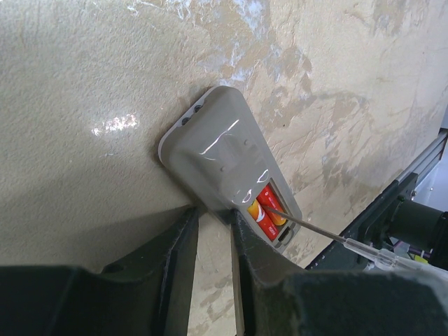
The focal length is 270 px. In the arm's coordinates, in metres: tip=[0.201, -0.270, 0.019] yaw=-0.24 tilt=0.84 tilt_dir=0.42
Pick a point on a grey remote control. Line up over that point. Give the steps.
Grey remote control: pixel (217, 150)
Where the gripper would land: (213, 215)
Gap right in the image ≈ -0.006 m
Gap up in the image ≈ 0.040 m
Image right, in the arm's axes = (cos(yaw), sin(yaw)) = (cos(-0.24), sin(-0.24)) = (0.971, -0.238)
Image up, in the arm's axes = (-sin(yaw), cos(yaw)) = (0.238, 0.971)
Move = gap right * image right + gap up * image up = -0.006 * (0.971, -0.238) + 0.040 * (0.238, 0.971) = (0.004, 0.040) m
Goal = tip + move = (0.201, -0.270) + (0.004, 0.040) = (0.205, -0.230) m
Distance to move = sqrt(0.004^2 + 0.040^2) = 0.040 m
Lined up already (within 0.02 m)? 0.040 >= 0.02, so no
